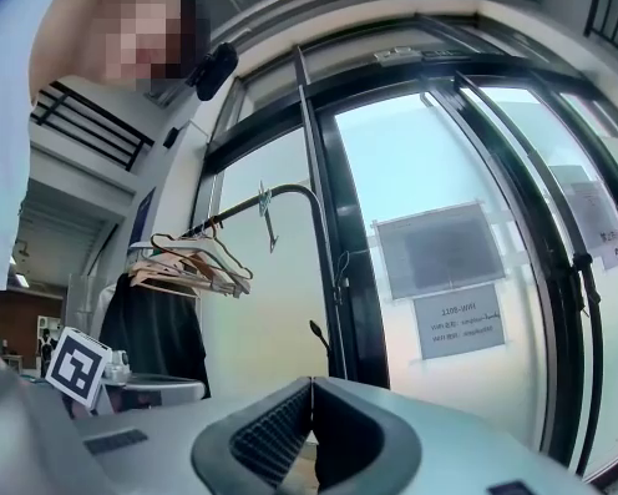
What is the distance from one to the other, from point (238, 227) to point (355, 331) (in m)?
0.84

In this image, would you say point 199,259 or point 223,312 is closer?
point 199,259

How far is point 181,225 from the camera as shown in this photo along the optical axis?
1099mm

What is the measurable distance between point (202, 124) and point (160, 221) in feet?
3.48

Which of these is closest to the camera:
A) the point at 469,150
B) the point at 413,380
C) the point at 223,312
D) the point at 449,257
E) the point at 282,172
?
the point at 413,380

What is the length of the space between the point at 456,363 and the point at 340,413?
639 mm

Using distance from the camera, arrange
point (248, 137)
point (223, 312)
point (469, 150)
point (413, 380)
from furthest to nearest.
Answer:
point (248, 137)
point (223, 312)
point (469, 150)
point (413, 380)

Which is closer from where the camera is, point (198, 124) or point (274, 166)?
point (274, 166)

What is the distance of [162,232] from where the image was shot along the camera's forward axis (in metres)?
0.96

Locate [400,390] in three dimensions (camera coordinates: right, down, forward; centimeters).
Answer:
(30.1, 45.8, 46.3)

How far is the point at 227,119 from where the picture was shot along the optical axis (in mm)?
1758

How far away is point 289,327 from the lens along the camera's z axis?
715mm

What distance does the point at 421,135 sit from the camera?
2.523 ft

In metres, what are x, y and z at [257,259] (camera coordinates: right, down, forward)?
(-0.255, 0.058, 0.910)

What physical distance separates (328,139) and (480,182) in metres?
0.76

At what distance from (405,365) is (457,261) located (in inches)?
15.60

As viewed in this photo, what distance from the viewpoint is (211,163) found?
4.667 feet

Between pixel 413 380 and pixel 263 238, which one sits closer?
pixel 413 380

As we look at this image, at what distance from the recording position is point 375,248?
67.7cm

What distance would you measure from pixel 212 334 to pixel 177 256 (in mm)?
604

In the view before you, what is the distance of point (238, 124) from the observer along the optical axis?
1347 mm

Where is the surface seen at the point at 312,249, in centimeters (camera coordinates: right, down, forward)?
(1.3, 1.0, 80.2)

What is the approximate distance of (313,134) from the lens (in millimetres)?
953
